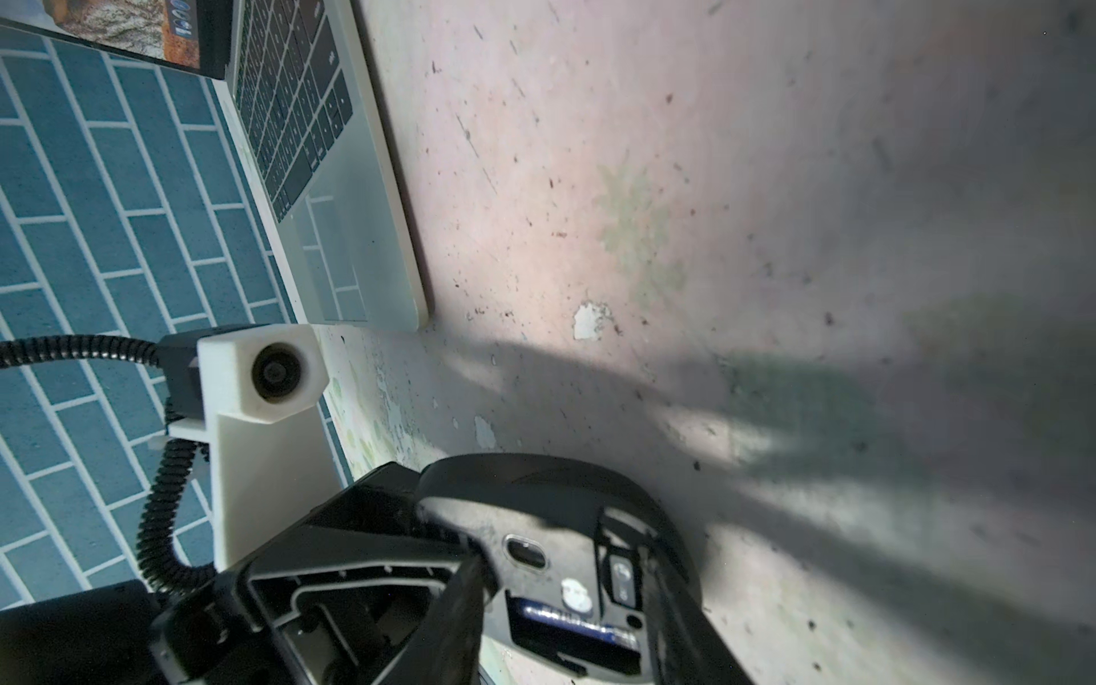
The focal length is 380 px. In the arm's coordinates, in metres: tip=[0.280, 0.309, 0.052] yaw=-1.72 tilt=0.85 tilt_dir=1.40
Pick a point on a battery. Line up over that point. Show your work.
Battery: pixel (569, 623)
Where the gripper would land: (585, 549)
Gap right in the picture ≈ -0.002 m
Gap up in the picture ≈ -0.029 m
Picture right, in the arm's axes = (cos(yaw), sin(yaw)) = (cos(-1.72), sin(-1.72)) = (-0.149, -0.989)
Picture up, in the arm's axes = (-sin(yaw), cos(yaw)) = (0.989, -0.149)
Move = gap right × picture right + gap up × picture up = -0.002 × (-0.149, -0.989) + (-0.029) × (0.989, -0.149) = (-0.028, 0.006) m
Target = tip + move = (0.280, 0.309) + (-0.028, 0.006) = (0.252, 0.315) m
Distance to move = √((-0.028)² + 0.006²) = 0.029 m
Lined up already (within 0.02 m)? 0.029 ≥ 0.02, so no
